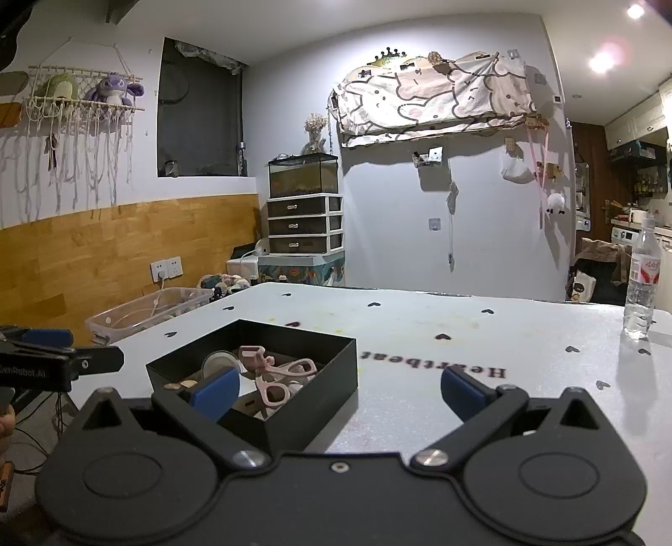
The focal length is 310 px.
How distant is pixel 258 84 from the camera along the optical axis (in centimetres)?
156.6

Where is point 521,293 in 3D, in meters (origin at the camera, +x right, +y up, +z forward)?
(0.817, -0.010, 1.266)

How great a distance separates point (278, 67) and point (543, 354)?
191.9cm

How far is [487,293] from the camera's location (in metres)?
1.341

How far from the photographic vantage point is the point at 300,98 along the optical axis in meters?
1.480

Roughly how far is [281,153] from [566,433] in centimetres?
180.3

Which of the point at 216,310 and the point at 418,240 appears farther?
the point at 418,240

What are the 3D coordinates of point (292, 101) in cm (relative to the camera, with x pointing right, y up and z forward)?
(-28.0, 106.4, 150.2)

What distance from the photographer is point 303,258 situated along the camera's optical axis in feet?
4.576

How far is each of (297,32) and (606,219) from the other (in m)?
3.316

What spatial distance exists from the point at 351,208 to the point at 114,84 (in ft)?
4.201

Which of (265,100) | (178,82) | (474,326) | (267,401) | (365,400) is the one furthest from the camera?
(265,100)

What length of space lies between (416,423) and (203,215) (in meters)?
1.437

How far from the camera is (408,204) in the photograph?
141.8 centimetres

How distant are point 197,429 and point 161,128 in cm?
157.2

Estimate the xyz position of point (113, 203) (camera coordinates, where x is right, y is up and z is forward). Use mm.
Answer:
(-914, 350, 959)

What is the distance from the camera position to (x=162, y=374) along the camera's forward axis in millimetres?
329

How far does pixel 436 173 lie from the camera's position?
1.316 meters

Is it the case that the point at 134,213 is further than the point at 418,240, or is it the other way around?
the point at 418,240

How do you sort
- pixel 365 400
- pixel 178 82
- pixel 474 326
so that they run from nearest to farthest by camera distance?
pixel 365 400
pixel 474 326
pixel 178 82

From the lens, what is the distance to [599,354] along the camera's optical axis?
0.369m

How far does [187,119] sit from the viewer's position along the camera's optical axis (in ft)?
4.233

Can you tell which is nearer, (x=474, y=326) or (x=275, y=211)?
(x=474, y=326)
